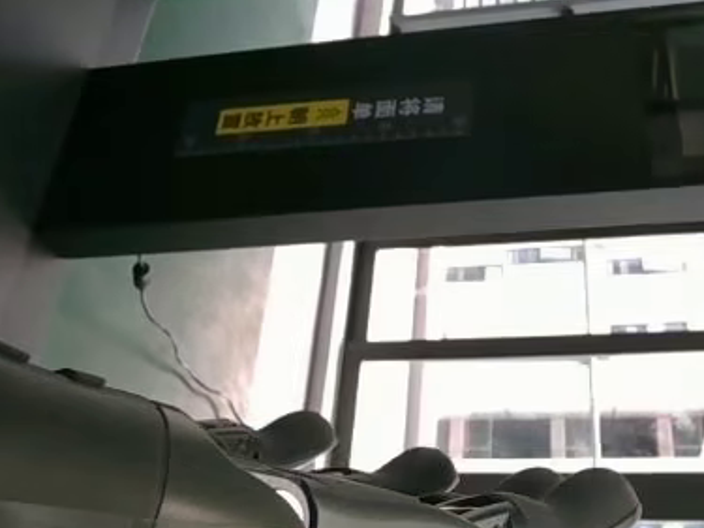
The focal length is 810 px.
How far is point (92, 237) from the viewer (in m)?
0.567

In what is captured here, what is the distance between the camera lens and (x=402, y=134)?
527 millimetres

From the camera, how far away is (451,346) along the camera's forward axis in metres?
3.667

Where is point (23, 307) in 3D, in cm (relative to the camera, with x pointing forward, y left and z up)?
(55.7, 21.6, -2.9)

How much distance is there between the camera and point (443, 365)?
3.641 metres

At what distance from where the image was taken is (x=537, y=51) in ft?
1.732

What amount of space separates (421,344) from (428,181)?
3231 mm

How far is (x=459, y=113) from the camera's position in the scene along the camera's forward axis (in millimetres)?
523

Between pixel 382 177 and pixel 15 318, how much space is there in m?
0.257

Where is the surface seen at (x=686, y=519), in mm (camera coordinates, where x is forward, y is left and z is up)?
(3000, -1286, -982)

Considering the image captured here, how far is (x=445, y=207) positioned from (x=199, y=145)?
18.5 cm

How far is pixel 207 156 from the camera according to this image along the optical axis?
564mm

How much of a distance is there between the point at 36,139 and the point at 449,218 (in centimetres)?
29.5

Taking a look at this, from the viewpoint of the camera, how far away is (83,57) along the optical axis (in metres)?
0.641

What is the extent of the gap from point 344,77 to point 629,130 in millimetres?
200

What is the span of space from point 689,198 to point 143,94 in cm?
39.3

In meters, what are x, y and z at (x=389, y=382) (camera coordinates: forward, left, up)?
(3.673, -0.180, -0.536)

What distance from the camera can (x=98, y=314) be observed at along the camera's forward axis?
66.8cm
